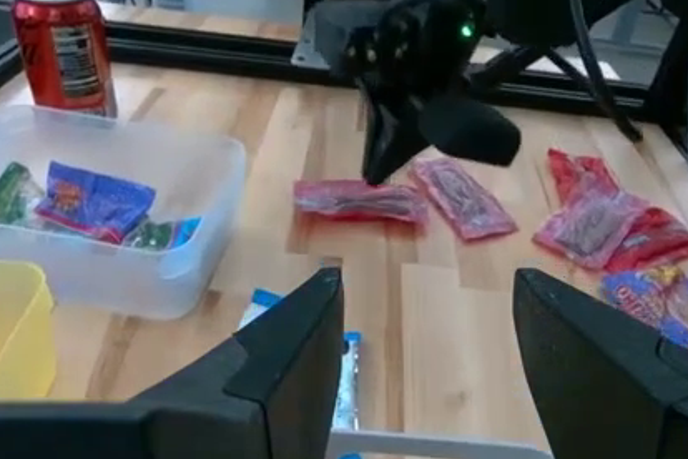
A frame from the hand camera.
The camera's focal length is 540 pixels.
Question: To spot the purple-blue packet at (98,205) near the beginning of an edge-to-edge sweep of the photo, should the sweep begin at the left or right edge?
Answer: left

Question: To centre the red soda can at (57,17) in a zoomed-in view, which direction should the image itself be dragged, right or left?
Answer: right

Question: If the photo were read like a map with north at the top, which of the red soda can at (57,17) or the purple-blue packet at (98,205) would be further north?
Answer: the red soda can

